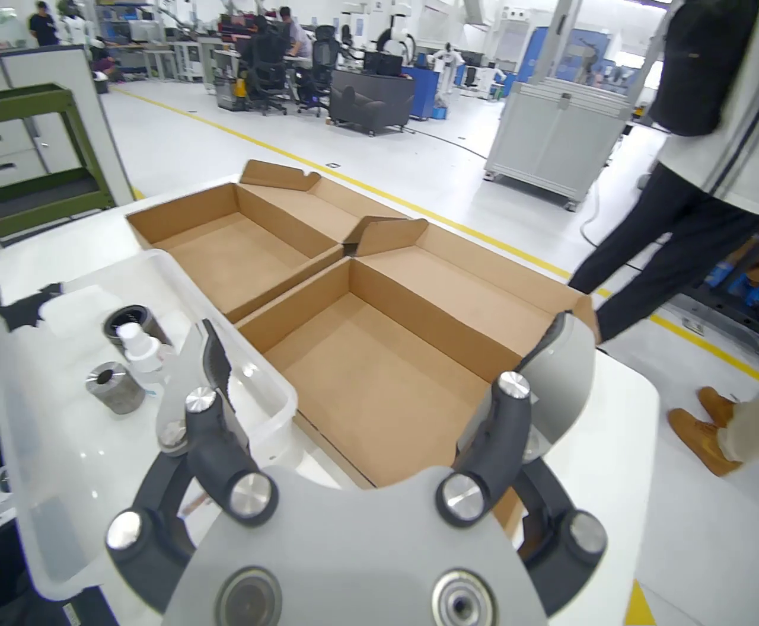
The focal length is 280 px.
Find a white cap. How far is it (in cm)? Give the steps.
Location: (140, 348)
Edge pixels: (132, 322), (151, 370)
Size in the image = sqrt((151 - 132)^2 + (370 - 322)^2) = 52 px
Real size ≈ 4.5 cm
Depth = focal length * real size / size in the image = 280 * 4.5 / 52 = 24.2 cm
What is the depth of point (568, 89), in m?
1.752
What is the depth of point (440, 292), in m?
0.416
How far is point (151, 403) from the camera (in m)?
0.320
